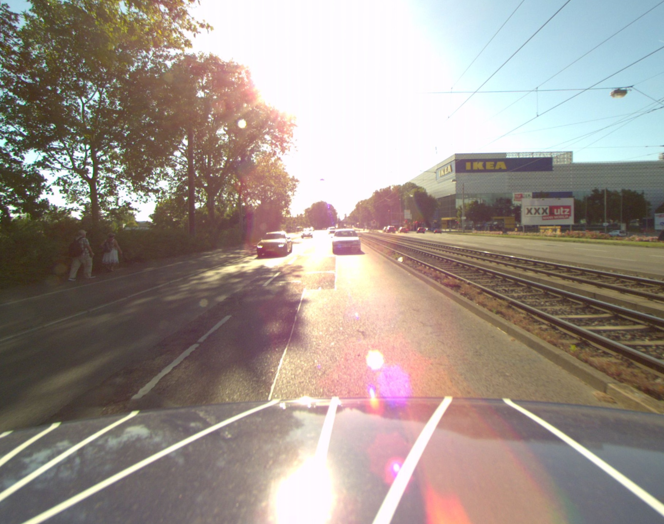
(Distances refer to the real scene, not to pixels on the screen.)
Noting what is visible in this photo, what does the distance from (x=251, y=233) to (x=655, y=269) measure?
114ft

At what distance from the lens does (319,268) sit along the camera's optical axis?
1379 centimetres

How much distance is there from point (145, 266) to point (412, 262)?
1234cm

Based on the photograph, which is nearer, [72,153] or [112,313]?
[112,313]

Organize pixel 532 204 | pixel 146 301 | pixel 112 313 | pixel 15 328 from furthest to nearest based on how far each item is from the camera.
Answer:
pixel 532 204 > pixel 146 301 > pixel 112 313 > pixel 15 328

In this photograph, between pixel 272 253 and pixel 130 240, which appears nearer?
pixel 130 240

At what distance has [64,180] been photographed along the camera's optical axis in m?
17.4

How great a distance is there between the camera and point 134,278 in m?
12.1

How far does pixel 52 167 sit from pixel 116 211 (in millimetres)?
3028

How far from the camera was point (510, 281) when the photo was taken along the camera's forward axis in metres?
9.63

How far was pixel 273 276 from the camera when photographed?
12.0 metres

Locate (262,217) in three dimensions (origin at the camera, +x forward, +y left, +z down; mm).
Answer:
(51694, 10816, -7048)

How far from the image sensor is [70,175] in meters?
15.0

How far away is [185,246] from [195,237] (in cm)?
240

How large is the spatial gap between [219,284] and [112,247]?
5.33 metres

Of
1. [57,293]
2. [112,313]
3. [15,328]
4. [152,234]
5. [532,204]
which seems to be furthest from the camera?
[532,204]

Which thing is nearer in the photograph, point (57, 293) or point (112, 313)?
point (112, 313)

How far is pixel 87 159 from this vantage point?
13.9 m

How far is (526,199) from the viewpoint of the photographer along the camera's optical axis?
52.1 m

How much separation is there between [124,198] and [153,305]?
10.9 meters

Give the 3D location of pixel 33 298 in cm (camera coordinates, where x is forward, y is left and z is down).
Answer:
(874, 762, 91)

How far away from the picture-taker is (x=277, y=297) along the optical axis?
27.0 feet

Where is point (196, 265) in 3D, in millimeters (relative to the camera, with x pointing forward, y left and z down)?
(15946, 6406, 147)
